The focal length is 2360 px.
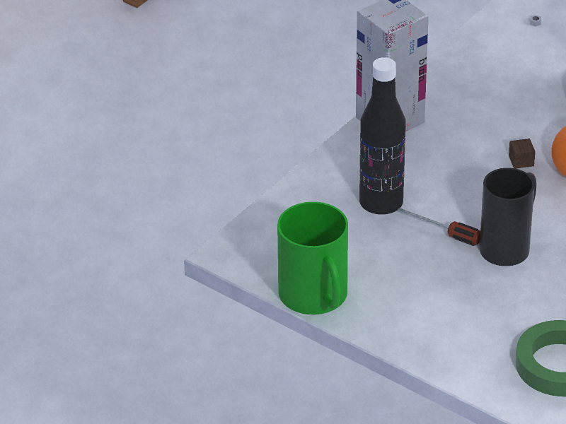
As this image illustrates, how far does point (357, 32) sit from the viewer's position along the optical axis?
3.258 metres

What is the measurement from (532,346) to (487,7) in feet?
2.507

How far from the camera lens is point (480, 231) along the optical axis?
311.2 cm

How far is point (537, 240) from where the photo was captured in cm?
314.9

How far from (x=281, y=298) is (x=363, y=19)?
1.405 feet

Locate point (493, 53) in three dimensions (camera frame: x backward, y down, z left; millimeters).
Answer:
(-3470, -234, -310)

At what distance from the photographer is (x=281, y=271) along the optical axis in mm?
3029

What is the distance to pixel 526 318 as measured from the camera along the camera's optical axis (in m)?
3.033

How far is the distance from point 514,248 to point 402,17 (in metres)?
0.368

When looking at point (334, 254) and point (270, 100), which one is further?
point (270, 100)

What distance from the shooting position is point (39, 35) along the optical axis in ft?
16.696

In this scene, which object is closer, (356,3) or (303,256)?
(303,256)

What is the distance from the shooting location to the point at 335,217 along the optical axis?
3034 mm

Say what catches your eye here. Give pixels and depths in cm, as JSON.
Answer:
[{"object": "box", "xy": [399, 44], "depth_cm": 321.8}, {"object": "screwdriver", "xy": [454, 230], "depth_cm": 313.8}]

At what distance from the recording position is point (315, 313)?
3.041 meters

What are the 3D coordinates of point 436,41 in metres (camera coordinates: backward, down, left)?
(-5.059, -0.366, -0.328)

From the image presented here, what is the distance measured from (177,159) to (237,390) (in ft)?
2.219

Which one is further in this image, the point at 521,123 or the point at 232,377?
the point at 232,377
